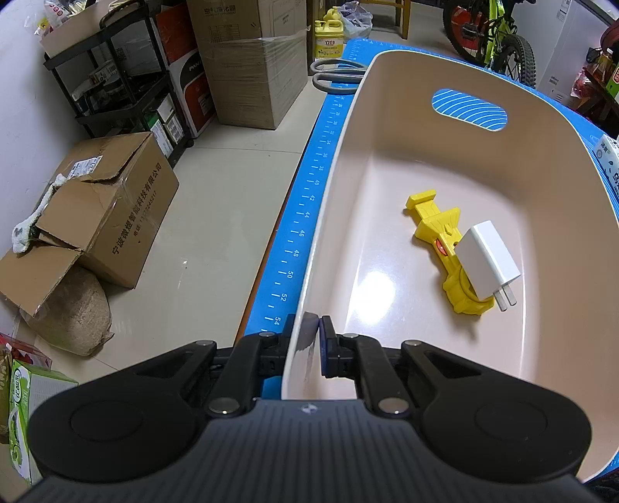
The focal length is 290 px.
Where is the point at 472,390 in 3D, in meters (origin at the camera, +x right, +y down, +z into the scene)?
(0.039, 0.034, 0.057)

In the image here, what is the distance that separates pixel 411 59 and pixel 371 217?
151mm

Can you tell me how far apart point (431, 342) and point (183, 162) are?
97.4 cm

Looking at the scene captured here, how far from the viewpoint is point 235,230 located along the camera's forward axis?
2.541ft

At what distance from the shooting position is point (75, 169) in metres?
0.620

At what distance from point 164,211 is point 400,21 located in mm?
1949

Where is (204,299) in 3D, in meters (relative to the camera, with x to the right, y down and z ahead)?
(-0.270, 0.120, 0.684)

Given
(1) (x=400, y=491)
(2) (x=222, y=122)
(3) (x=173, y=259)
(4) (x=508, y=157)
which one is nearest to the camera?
(1) (x=400, y=491)

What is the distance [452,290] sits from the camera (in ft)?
0.677

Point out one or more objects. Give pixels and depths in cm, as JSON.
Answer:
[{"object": "yellow toy", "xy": [437, 228], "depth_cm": 22.3}, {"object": "black shelf", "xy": [115, 77], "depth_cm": 60.6}, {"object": "beige plastic bin", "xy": [387, 115], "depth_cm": 24.8}, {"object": "bicycle", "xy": [495, 39], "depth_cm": 68.4}, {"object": "blue mat", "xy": [305, 216], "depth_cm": 24.7}, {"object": "yellow jug", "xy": [329, 37], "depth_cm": 108.8}]

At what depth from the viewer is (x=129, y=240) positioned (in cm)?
64.7

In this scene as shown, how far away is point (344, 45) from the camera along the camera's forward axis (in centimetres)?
123.6

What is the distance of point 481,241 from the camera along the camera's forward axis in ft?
0.559

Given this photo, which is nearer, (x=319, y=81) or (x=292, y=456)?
(x=292, y=456)

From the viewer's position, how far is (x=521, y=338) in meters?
0.191

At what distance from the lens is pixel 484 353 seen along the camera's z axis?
0.190 metres

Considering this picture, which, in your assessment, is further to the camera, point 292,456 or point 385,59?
point 385,59

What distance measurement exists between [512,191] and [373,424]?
304 mm
